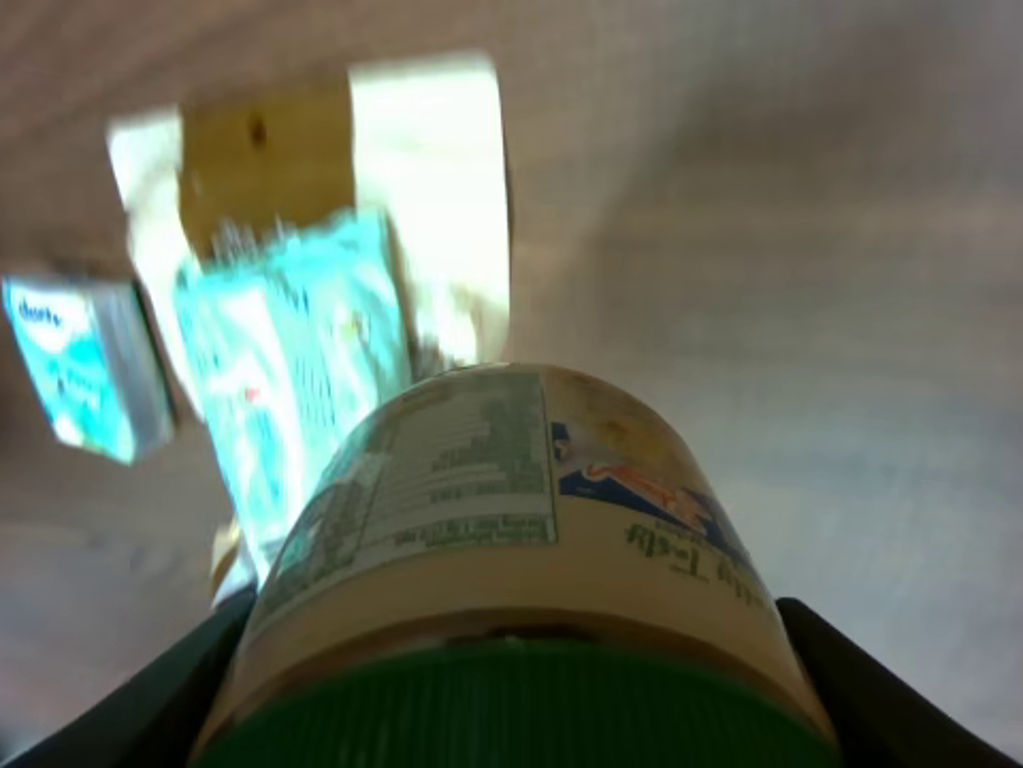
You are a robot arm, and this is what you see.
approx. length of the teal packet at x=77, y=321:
77 mm
